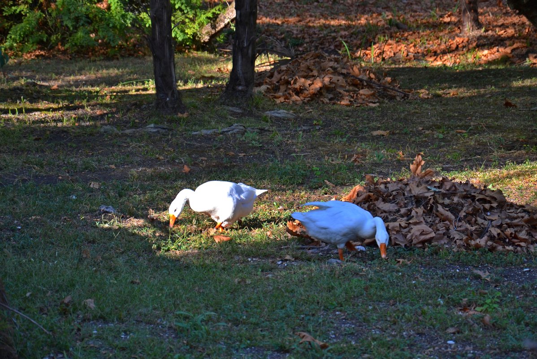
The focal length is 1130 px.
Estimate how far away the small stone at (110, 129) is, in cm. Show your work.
Edge pixels: (99, 129), (119, 131)
Real size ≈ 27.8 cm
Size in the image = √((119 − 99)² + (131 − 129)²) = 20 px
Distance from the camera = focal length × real size ÷ size in the image = 1130 × 27.8 ÷ 20 = 1570.7 cm
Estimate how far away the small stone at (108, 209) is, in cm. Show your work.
Edge pixels: (98, 209), (116, 211)
Real size ≈ 16.9 cm
Size in the image = √((116 − 98)² + (211 − 209)²) = 18 px
Distance from the camera = focal length × real size ÷ size in the image = 1130 × 16.9 ÷ 18 = 1060.9 cm
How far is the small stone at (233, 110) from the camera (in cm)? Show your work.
Edge pixels: (225, 108), (244, 112)
Real size ≈ 31.3 cm
Size in the image = √((244 − 225)² + (112 − 108)²) = 19 px
Distance from the camera = focal length × real size ÷ size in the image = 1130 × 31.3 ÷ 19 = 1861.5 cm
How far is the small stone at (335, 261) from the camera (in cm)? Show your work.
Edge pixels: (327, 261), (342, 262)
Real size ≈ 12.5 cm
Size in the image = √((342 − 327)² + (262 − 261)²) = 15 px
Distance from the camera = focal length × real size ÷ size in the image = 1130 × 12.5 ÷ 15 = 941.7 cm
